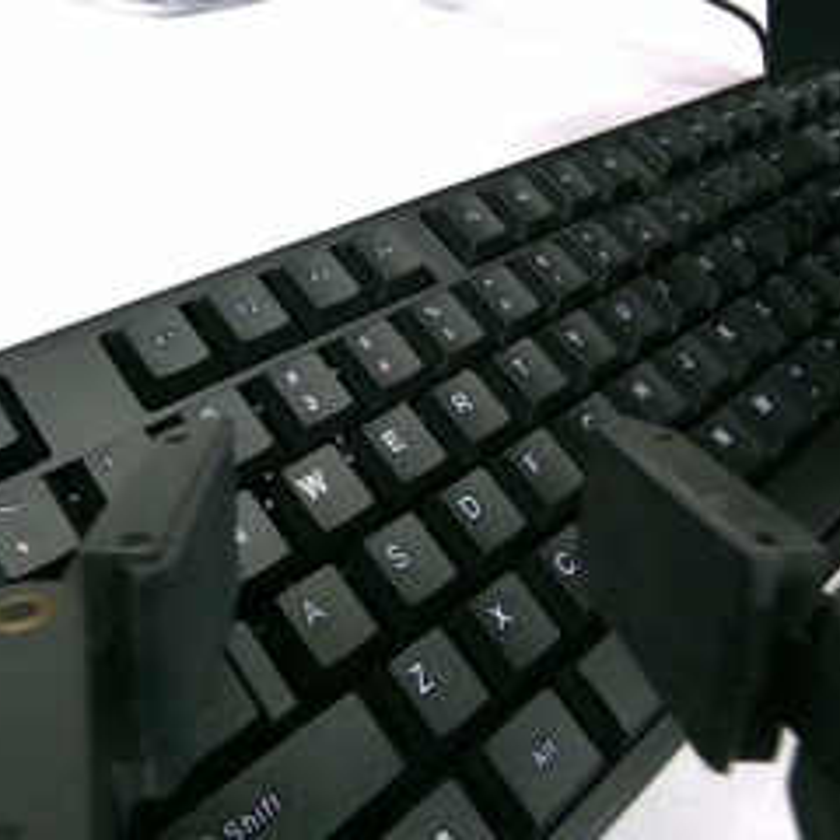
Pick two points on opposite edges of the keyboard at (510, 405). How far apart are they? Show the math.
Real size ≈ 13.8 cm
Edges: (435, 195), (646, 781)
Size in the image = √((646 − 435)² + (781 − 195)²) = 623 px
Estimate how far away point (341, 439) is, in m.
0.150
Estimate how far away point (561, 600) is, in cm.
14.1
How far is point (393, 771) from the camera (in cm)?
11.7
